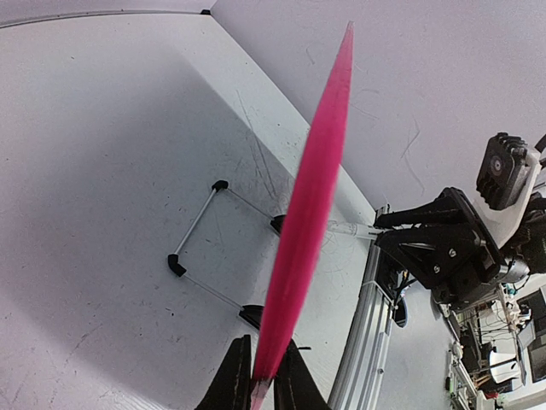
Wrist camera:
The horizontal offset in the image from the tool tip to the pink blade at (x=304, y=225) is 0.2 inches right.
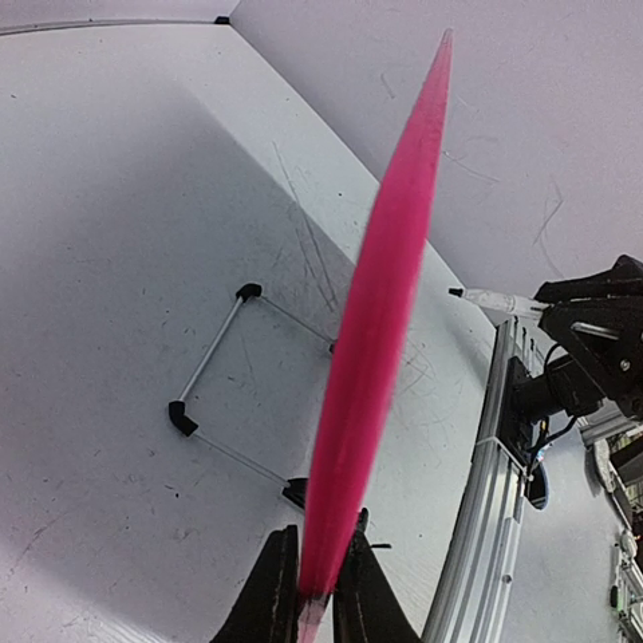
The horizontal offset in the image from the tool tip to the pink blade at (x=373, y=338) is 0.2 inches right.
